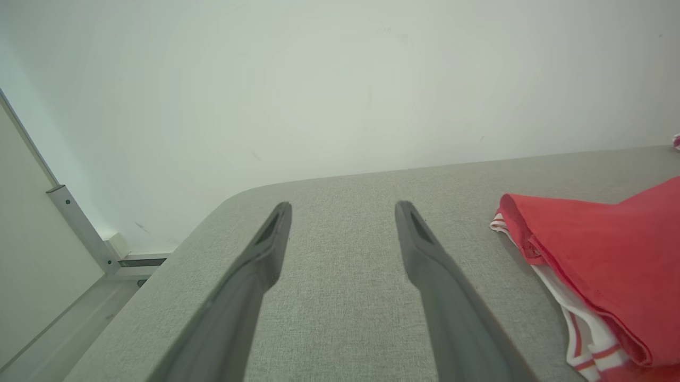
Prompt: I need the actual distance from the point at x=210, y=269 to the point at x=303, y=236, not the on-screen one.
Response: 12.6 cm

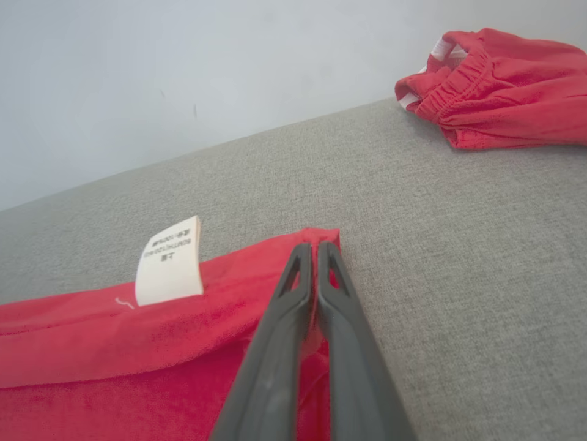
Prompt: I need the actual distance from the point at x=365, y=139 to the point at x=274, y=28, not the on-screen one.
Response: 27.3 cm

